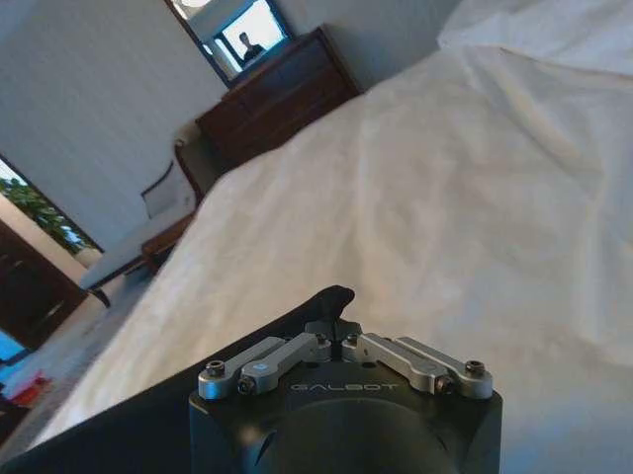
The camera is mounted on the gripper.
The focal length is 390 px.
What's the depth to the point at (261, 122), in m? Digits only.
2.900
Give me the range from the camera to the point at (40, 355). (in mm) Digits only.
3811
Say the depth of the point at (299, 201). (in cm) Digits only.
81.5
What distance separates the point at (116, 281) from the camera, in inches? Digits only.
170.1
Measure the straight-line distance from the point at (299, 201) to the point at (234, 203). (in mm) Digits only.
354
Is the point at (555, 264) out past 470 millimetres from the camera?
no
